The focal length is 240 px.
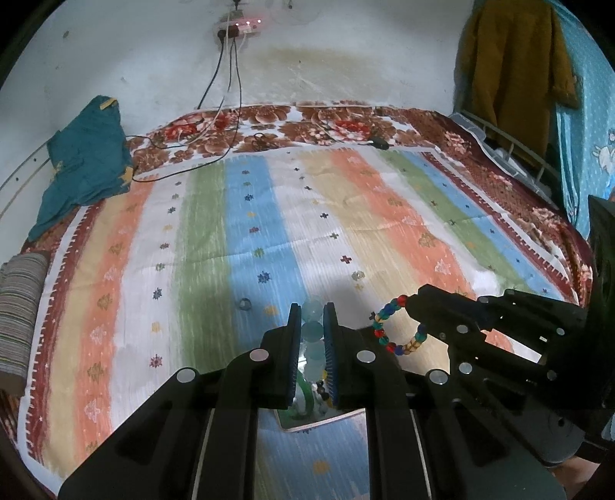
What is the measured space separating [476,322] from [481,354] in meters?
0.027

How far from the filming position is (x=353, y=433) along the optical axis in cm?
21.5

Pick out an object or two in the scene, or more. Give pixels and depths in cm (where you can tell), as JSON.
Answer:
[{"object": "small tray", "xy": [307, 417]}, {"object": "wall socket strip", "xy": [240, 25]}, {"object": "pale aqua bead bracelet", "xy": [312, 334]}, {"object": "green bangle", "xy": [305, 394]}, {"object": "striped bedcover", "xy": [268, 215], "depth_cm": 47.6}, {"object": "teal garment", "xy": [84, 162]}]

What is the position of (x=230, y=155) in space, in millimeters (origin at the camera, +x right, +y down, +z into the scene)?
(-251, -303, 658)

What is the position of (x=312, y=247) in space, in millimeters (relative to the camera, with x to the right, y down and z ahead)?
(1, -12, 419)

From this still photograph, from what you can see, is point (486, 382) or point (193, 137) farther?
point (193, 137)

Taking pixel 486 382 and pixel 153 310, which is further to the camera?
pixel 153 310

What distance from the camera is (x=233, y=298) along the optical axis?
1.124 ft

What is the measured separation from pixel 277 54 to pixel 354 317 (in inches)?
37.98

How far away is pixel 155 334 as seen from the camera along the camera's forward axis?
0.280 metres

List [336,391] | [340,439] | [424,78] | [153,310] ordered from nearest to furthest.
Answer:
[336,391] < [340,439] < [153,310] < [424,78]

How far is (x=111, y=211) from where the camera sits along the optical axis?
46.2cm

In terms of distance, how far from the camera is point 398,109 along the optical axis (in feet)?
3.107

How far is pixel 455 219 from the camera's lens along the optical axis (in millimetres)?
529

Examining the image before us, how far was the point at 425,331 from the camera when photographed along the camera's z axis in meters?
0.129

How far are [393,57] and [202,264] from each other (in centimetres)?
114.3

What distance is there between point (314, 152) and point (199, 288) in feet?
1.788

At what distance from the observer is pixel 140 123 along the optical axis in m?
0.689
